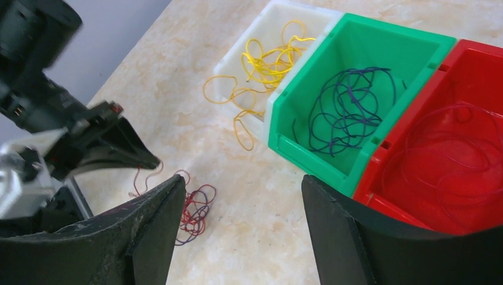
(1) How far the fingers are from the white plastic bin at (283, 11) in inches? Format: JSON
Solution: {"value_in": 12.0}
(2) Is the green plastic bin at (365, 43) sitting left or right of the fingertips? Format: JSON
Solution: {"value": "right"}
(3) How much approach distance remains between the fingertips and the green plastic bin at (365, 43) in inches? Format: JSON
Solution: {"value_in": 8.1}
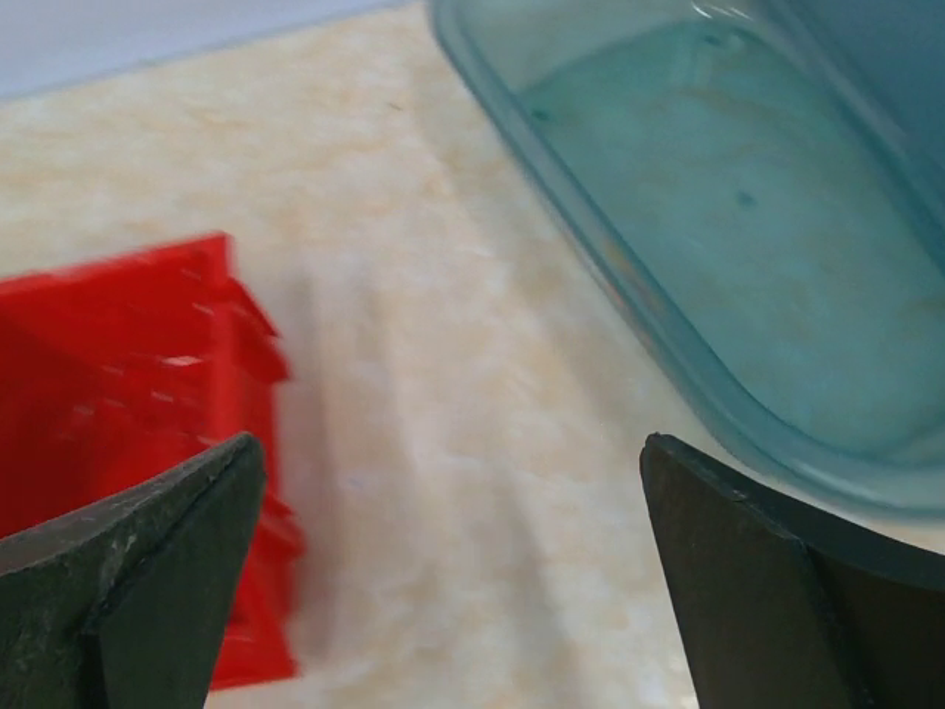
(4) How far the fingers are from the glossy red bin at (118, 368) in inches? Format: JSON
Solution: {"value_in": 9.8}
